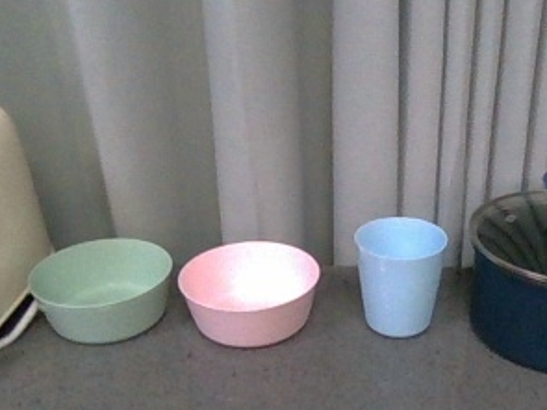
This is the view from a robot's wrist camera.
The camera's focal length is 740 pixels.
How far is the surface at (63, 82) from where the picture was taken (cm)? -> 71 cm
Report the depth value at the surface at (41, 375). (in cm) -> 59 cm
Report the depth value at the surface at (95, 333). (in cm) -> 61 cm
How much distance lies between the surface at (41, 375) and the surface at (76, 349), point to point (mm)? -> 38 mm
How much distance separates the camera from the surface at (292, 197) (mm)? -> 703 mm
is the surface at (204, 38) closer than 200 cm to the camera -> yep
